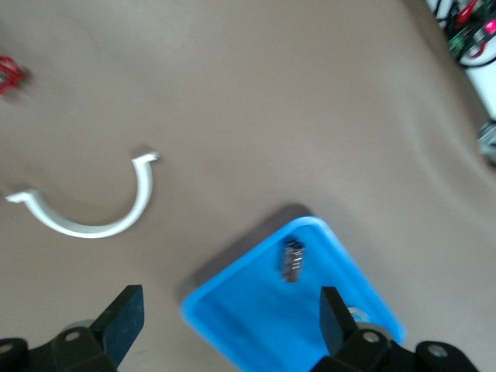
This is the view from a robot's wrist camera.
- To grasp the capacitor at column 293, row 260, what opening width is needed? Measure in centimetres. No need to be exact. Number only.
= 3
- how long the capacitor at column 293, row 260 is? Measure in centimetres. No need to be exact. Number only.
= 7
